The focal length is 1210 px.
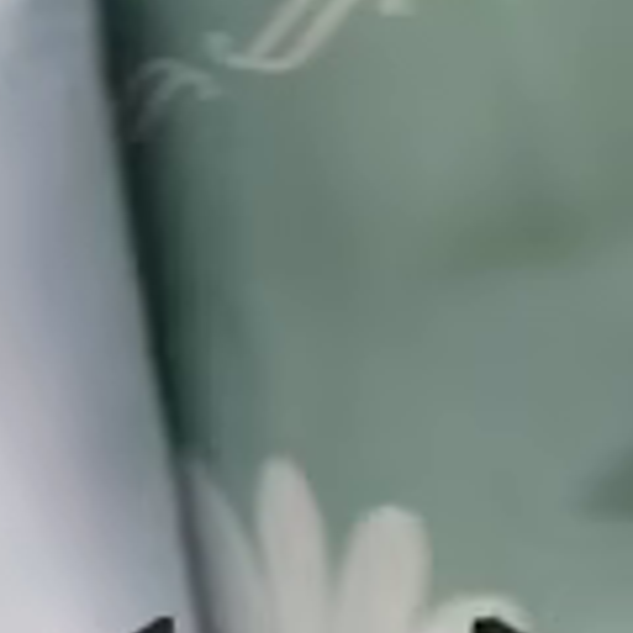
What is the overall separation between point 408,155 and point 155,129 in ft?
0.160

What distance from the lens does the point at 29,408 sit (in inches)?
9.03

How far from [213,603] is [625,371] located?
0.350 feet

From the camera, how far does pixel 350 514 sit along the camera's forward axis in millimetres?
201

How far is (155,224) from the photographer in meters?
0.206

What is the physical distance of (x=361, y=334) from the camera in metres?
0.186

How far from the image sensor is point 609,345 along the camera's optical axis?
0.527 ft

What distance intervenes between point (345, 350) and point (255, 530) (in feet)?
0.152

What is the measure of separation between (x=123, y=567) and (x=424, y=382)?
0.285 feet

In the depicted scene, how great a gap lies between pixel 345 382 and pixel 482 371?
0.085 feet

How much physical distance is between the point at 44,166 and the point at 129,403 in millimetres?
46

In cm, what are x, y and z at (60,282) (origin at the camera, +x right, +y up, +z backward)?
(-4.6, 0.6, -21.9)

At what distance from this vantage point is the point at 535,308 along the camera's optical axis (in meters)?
0.166

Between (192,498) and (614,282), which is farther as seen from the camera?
(192,498)

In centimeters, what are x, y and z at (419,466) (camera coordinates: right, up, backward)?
(1.6, -2.4, -18.8)

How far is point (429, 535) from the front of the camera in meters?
0.192

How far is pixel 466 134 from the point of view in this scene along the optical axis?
16.4 cm

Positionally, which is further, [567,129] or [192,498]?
[192,498]

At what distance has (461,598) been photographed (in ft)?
0.631

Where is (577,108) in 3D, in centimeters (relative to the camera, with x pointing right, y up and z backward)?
(3.3, 2.6, -15.4)

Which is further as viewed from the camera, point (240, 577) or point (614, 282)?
point (240, 577)
